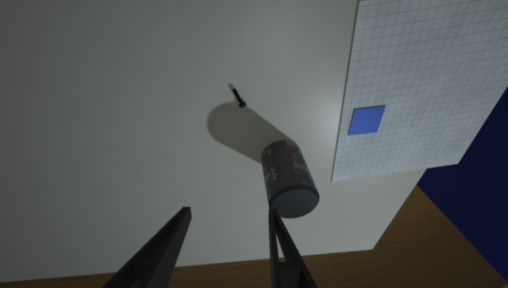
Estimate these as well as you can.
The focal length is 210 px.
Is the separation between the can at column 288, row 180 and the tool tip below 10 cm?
no
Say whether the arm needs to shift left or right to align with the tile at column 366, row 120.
right
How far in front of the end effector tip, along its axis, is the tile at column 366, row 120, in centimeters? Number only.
27
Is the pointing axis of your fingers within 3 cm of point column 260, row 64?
no
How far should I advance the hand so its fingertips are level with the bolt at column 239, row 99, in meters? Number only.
0.24
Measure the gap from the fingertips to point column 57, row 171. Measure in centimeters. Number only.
44
